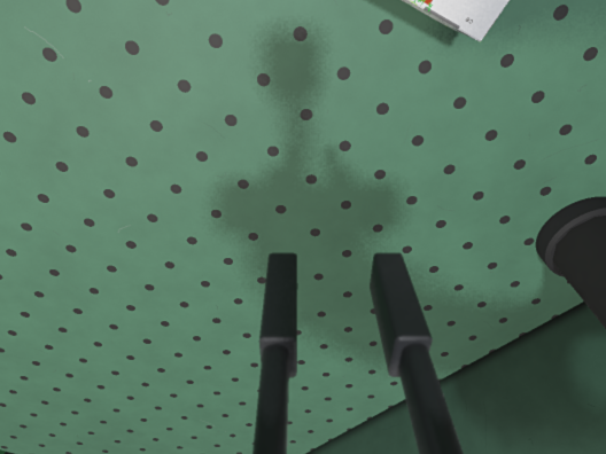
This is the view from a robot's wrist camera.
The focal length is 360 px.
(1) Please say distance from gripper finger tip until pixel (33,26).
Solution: approx. 28.4 centimeters
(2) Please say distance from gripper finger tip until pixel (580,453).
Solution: approx. 42.9 centimeters
